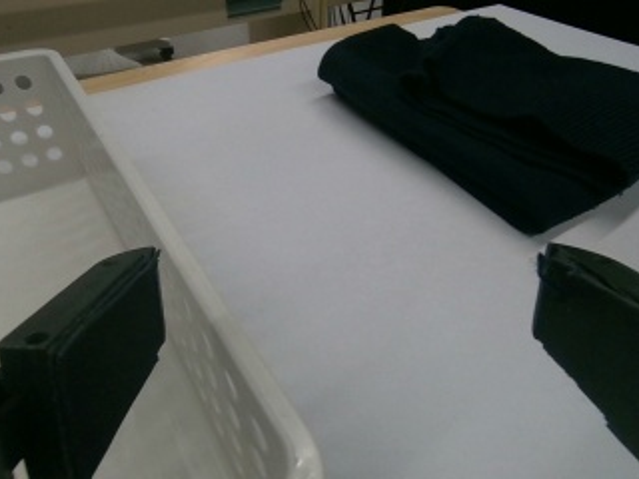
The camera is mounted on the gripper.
- Give me the depth of the point at [574, 294]. (in millimeters)
- 84 mm.
- Give me the depth of the point at [188, 366]. (in millimeters)
- 176 mm.
- Give me the depth of the point at [94, 288]. (in millimeters)
- 77 mm.
- Give me the depth of the point at [16, 316]. (in millimeters)
- 209 mm.
- Give me the depth of the point at [514, 228]. (in millimeters)
- 271 mm.
